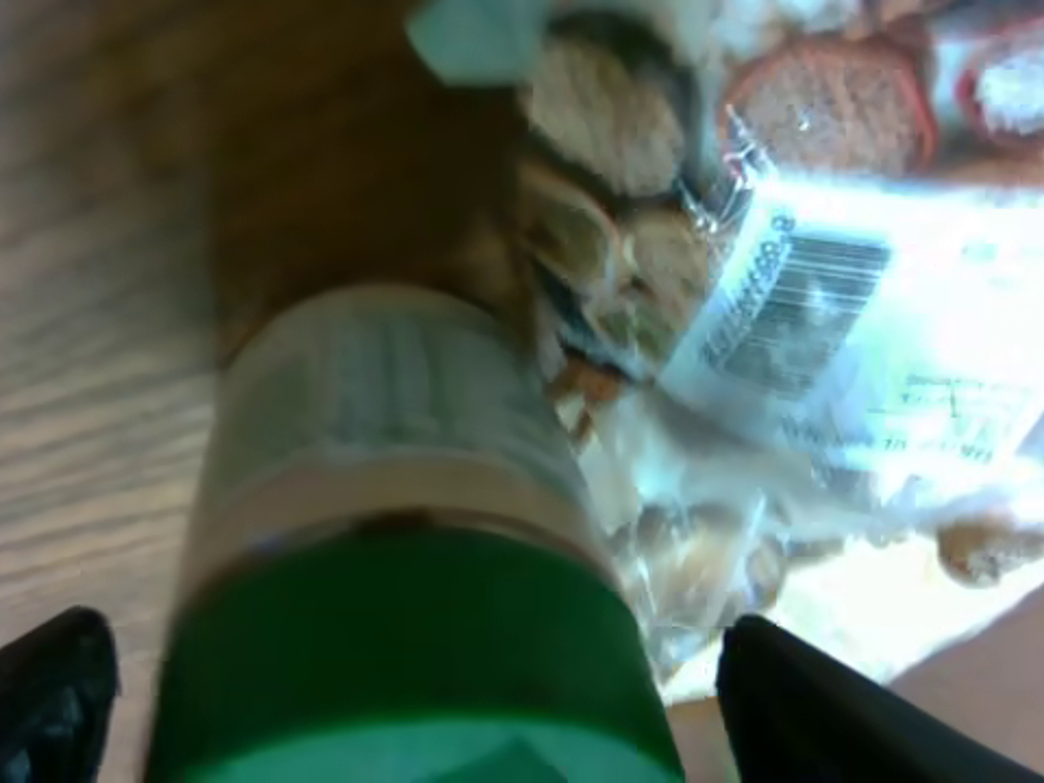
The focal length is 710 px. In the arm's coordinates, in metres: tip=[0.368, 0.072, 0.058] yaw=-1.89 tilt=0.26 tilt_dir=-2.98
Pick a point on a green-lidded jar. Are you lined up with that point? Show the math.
Green-lidded jar: at (407, 642)
Spot straight below the gripper: (387, 372)
Offset right in the image ≈ -0.003 m
Offset up in the image ≈ 0.026 m (as if seen from straight overhead; perspective puts the point's pixel below the landing spot)
Image right, in the arm's axes = (cos(yaw), sin(yaw)) = (cos(-1.89), sin(-1.89)) = (-0.314, -0.949)
Image up, in the arm's axes = (-sin(yaw), cos(yaw)) = (0.949, -0.314)
Move = offset right × image right + offset up × image up = -0.003 × (-0.314, -0.949) + 0.026 × (0.949, -0.314) = (0.026, -0.005) m
New position = tip + move = (0.368, 0.072) + (0.026, -0.005) = (0.394, 0.067) m
Distance to move = √(0.026² + (-0.005)²) = 0.026 m
Lined up (within 0.02 m)? 0.026 ≥ 0.02, so no
